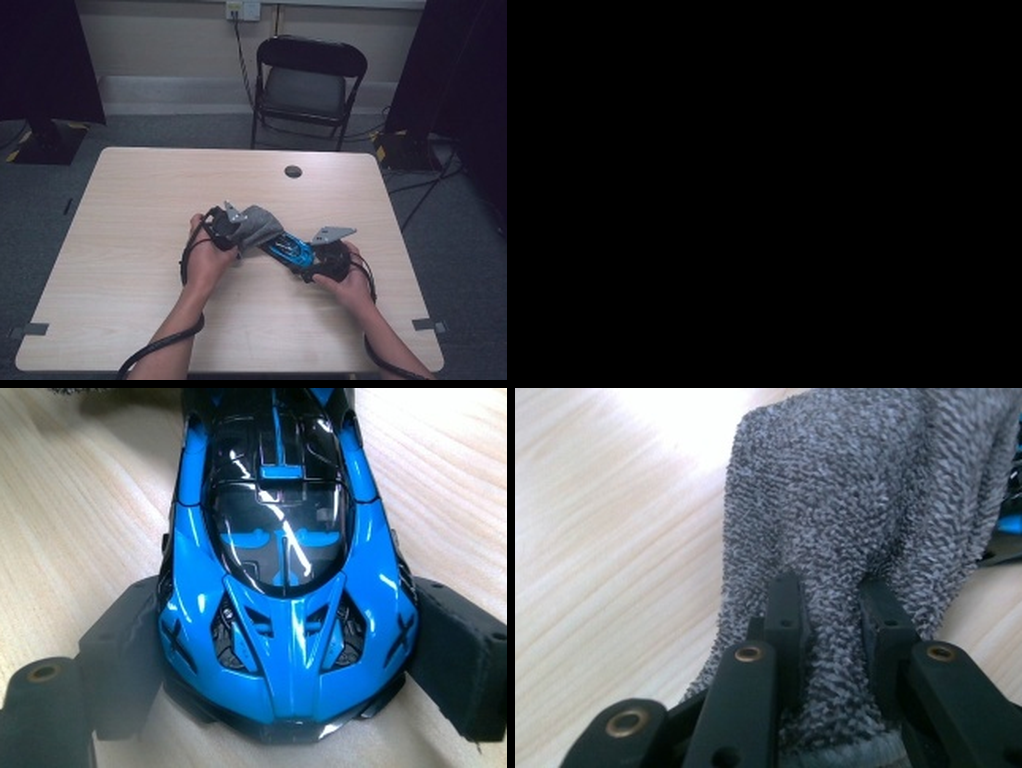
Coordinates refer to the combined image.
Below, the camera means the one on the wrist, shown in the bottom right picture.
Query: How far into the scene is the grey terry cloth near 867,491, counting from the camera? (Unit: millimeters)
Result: Estimated at 96 mm.
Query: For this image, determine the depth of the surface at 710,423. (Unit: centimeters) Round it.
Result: Its depth is about 22 cm.
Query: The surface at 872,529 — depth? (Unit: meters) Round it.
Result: It's about 0.10 m away.
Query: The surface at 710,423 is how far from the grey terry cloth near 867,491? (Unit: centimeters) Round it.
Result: Somewhere around 15 cm.
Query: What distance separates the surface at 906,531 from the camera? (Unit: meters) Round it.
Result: Depth: 0.10 m.
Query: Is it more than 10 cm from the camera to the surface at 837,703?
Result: no
